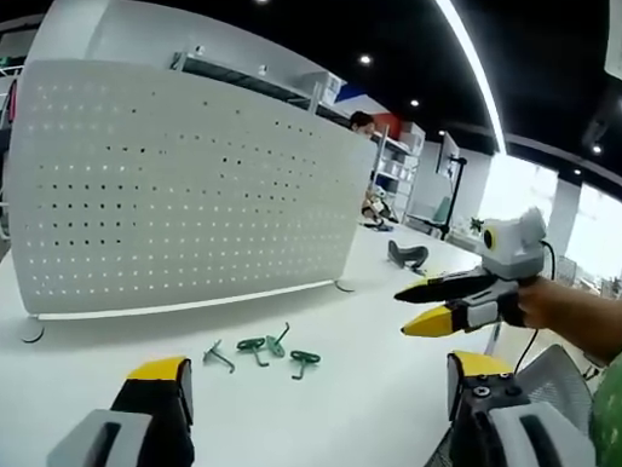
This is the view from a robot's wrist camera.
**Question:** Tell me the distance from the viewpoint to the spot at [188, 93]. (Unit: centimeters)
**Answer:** 28.6 centimeters

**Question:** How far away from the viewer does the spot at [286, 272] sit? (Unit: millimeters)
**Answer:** 536 millimeters

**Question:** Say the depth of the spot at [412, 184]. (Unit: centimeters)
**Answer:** 474.5 centimeters

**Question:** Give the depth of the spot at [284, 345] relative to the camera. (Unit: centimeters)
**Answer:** 37.9 centimeters

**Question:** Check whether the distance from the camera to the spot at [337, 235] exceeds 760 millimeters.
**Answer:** no

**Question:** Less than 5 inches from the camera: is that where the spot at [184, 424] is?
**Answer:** yes

